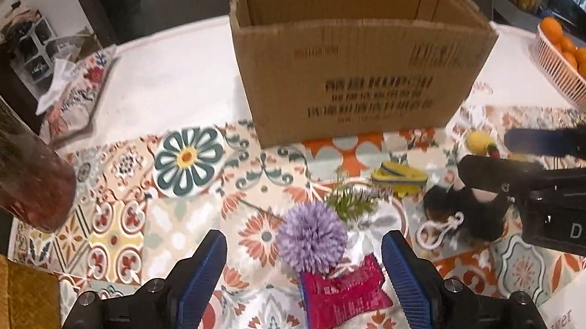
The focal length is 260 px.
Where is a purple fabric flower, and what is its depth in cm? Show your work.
Position in the image: (312, 235)
Endpoints: (277, 236), (346, 238)
Size in the image = √((346 − 277)² + (238 − 236)²) = 69 px
Actual size ≈ 5.3 cm
Distance = focal length × actual size / size in the image = 260 × 5.3 / 69 = 20.0 cm
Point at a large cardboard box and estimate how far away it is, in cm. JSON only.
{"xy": [350, 48], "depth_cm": 17.5}
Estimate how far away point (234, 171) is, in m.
0.273
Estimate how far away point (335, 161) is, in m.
0.275
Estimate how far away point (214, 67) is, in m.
0.364
